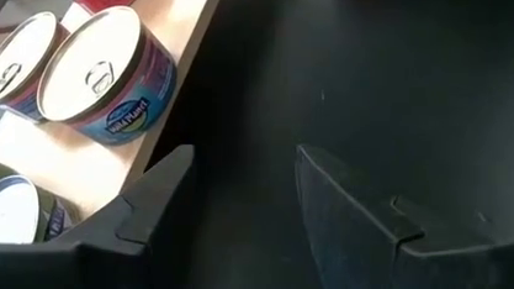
Euclidean distance to the silver-lidded tin at <16, 215> from fingertips:
0.176 m.
